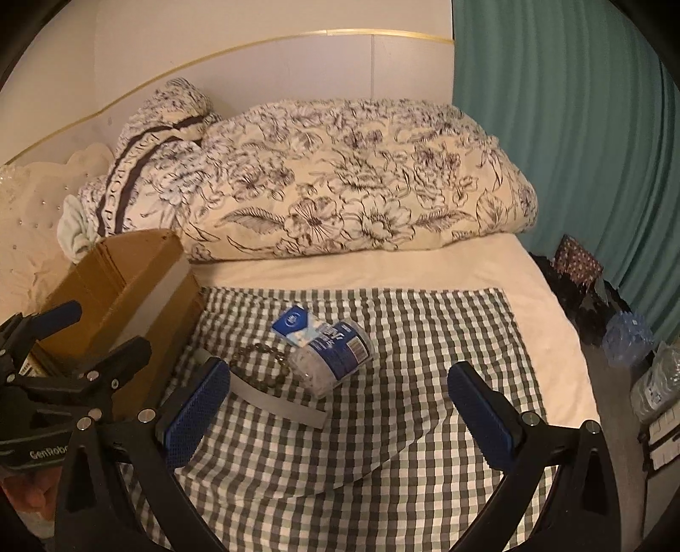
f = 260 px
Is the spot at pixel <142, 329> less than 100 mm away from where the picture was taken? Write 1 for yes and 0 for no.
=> 0
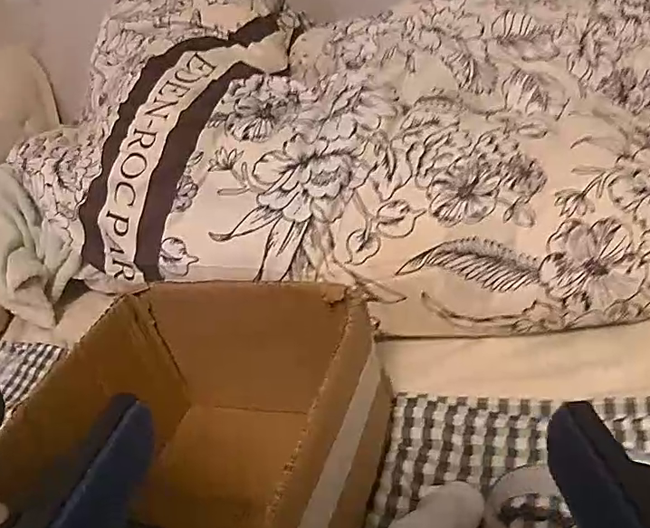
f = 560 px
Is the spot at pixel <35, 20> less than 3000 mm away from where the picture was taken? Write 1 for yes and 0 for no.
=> 1
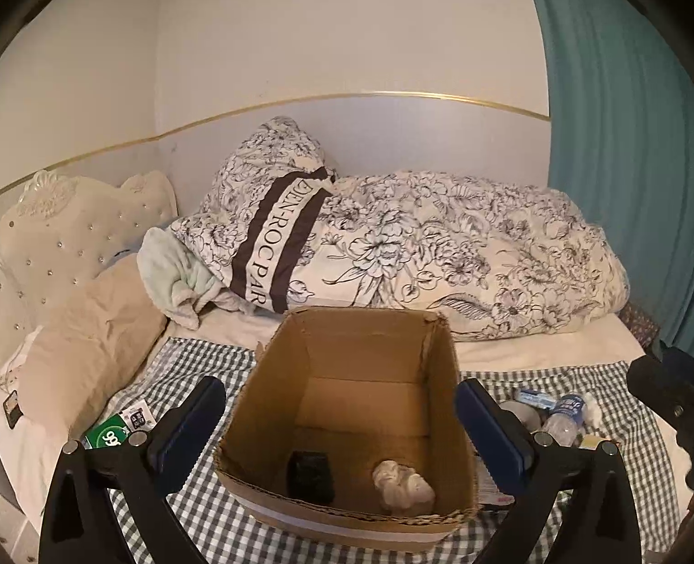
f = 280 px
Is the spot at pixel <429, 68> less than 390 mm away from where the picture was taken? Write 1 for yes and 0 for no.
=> 0
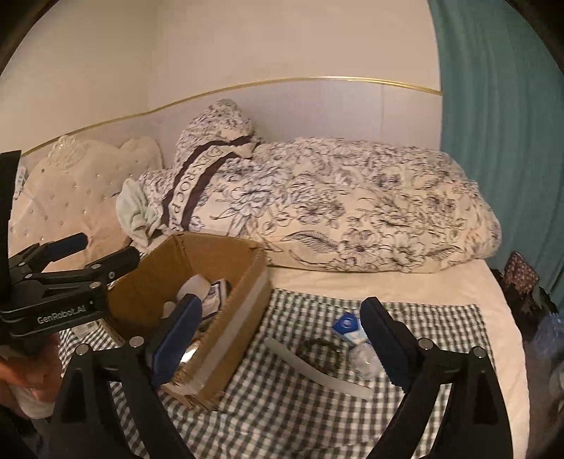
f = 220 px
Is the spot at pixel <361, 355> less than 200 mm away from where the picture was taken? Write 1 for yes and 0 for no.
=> 0
